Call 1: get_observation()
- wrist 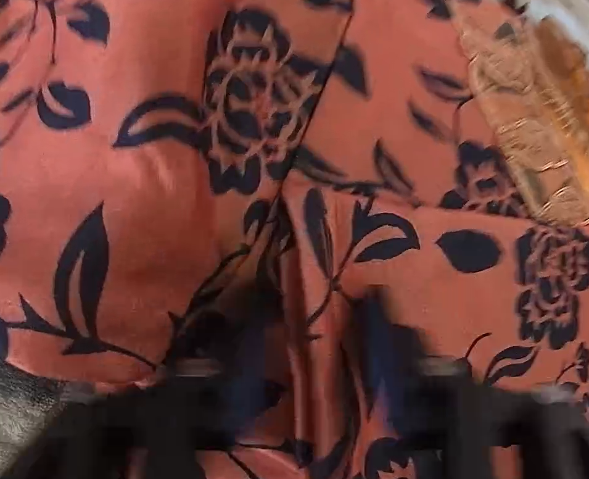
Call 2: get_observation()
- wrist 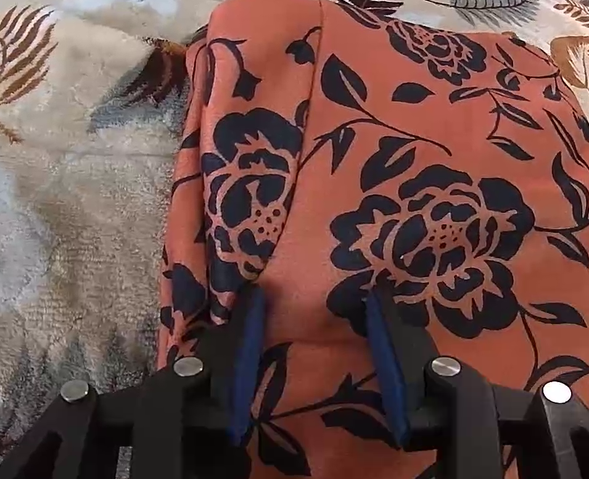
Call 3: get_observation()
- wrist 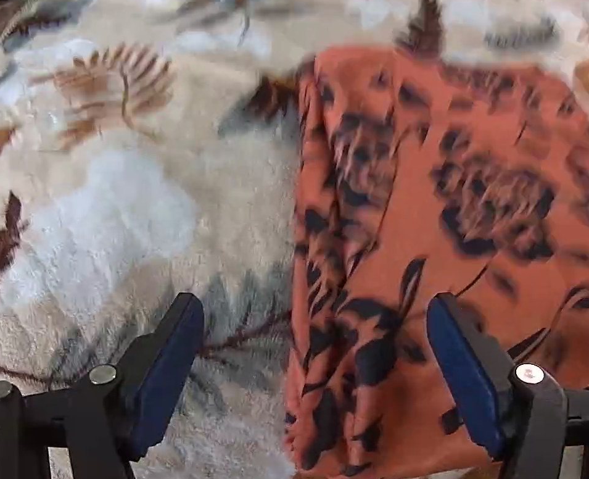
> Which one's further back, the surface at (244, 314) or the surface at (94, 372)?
surface at (244, 314)
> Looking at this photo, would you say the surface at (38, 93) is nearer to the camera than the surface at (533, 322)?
No.
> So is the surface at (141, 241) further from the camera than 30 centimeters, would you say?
No.
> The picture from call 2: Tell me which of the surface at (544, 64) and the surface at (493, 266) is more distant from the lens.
surface at (544, 64)
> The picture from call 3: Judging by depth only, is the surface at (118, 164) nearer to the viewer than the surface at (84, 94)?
Yes.
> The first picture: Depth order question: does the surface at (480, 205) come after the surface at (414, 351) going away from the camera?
Yes.
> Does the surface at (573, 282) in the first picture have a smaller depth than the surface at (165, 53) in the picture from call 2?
Yes.
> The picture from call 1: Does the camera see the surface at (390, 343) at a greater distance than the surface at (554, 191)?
No.
